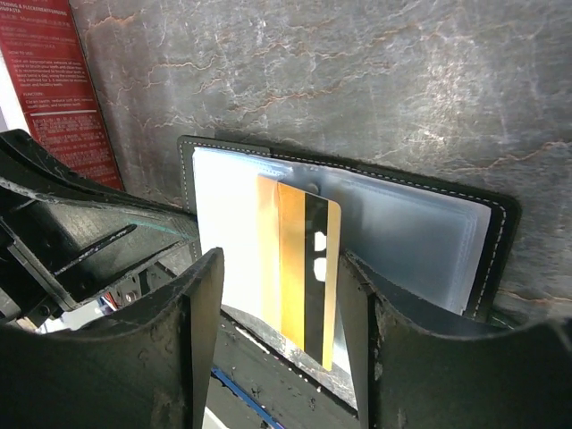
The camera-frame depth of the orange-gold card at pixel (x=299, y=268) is 0.16 meters.
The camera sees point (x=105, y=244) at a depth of 0.20 meters.
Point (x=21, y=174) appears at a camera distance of 0.18 meters.
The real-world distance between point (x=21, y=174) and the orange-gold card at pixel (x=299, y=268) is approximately 0.15 meters.
